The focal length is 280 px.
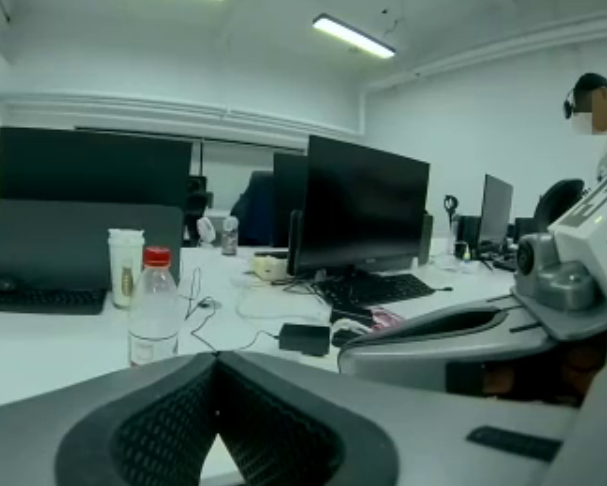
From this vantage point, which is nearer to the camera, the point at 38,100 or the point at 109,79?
the point at 38,100

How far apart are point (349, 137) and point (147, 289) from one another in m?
4.650

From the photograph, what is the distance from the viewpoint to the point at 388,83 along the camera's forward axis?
418.2 centimetres

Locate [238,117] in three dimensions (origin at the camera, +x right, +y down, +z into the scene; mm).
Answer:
(-759, -1609, 3348)

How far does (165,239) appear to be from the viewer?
2.338 ft

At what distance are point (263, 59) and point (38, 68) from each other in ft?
9.708

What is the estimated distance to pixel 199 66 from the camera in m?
3.026

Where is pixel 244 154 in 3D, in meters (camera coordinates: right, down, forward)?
(-0.820, -1.295, 3.971)

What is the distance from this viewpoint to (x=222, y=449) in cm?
29.8

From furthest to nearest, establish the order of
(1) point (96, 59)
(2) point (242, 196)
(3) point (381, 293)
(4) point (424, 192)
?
1. (1) point (96, 59)
2. (2) point (242, 196)
3. (4) point (424, 192)
4. (3) point (381, 293)

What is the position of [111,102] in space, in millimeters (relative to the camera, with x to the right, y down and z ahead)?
(-2018, -1569, 2378)

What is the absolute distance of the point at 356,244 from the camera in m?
0.941

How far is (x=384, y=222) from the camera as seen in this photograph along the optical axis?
100.6 centimetres

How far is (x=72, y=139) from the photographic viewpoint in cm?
59.5

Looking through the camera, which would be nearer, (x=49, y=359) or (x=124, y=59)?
(x=49, y=359)

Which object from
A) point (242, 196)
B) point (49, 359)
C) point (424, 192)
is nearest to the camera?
point (49, 359)

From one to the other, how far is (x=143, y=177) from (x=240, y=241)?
853 mm

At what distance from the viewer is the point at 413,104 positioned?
406.6cm

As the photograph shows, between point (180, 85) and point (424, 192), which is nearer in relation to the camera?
point (424, 192)

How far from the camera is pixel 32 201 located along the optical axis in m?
0.482

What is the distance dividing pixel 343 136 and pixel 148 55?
10.045 feet

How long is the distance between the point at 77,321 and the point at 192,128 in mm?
3281

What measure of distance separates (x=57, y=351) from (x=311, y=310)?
620mm
